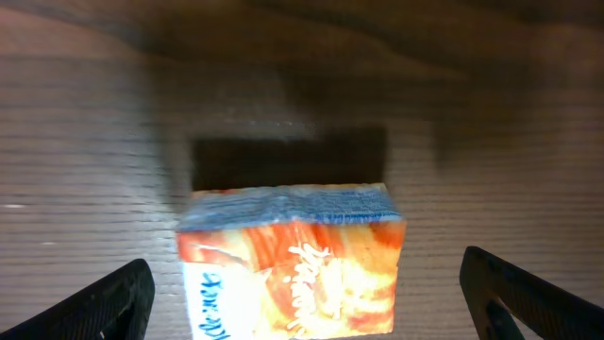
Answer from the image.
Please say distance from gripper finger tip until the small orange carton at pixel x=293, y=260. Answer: ~0.7 cm
